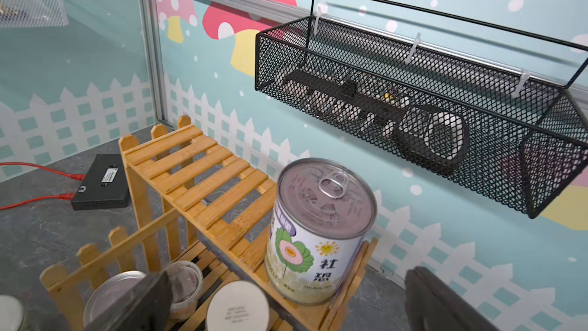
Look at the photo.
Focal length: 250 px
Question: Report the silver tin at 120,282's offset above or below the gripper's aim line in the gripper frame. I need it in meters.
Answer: 0.200 m down

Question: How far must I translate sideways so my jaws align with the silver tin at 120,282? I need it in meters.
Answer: 0.217 m left

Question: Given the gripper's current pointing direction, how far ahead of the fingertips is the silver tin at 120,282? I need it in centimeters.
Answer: 15.0 cm

